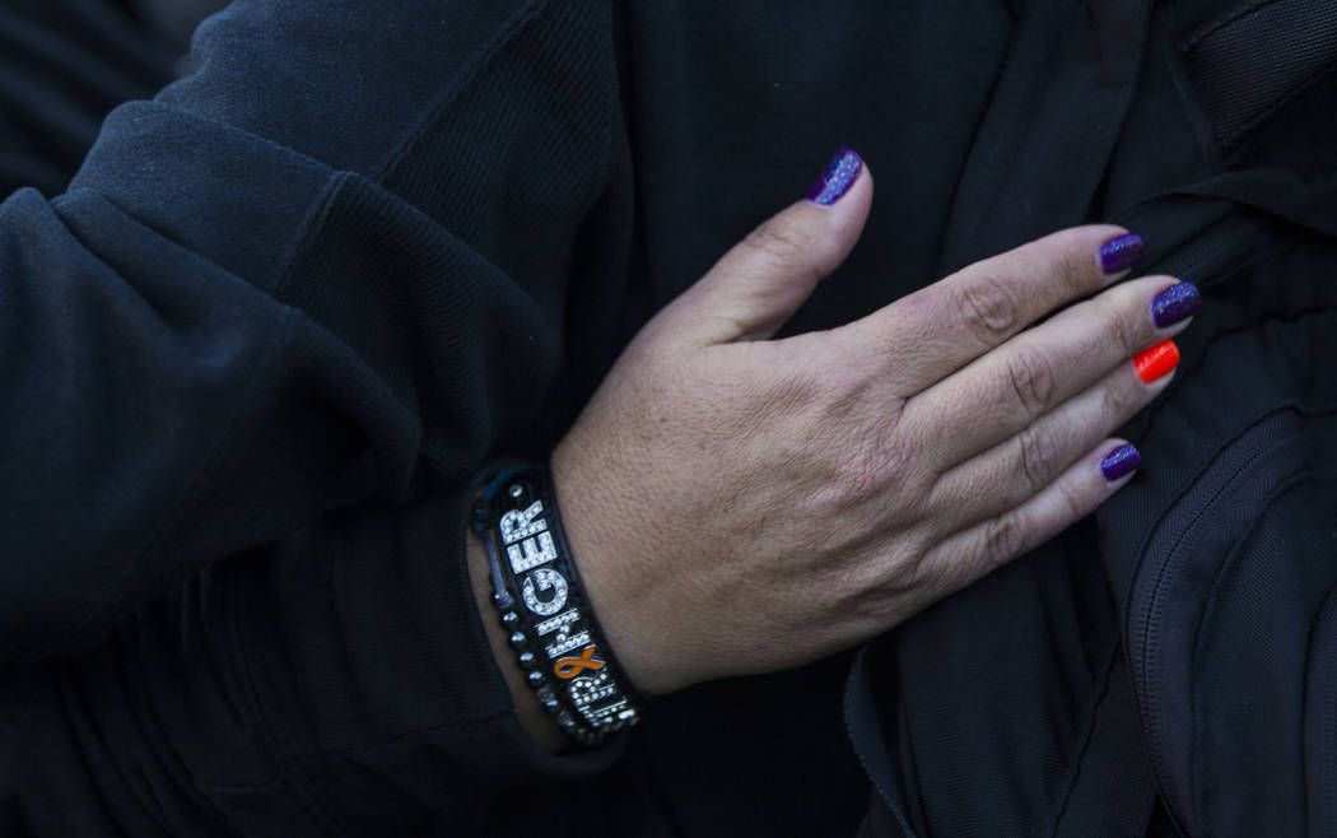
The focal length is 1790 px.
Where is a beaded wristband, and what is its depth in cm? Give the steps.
Pixel: (549, 606)
Edges: (498, 474), (602, 738)
Size in the image = sqrt((602 - 498)^2 + (738 - 474)^2) = 284 px
True size: about 7.1 cm
Depth = focal length * true size / size in the image = 1790 * 7.1 / 284 = 44.8 cm
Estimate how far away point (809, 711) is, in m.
0.506
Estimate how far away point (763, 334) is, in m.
0.460
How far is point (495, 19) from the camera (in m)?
0.418
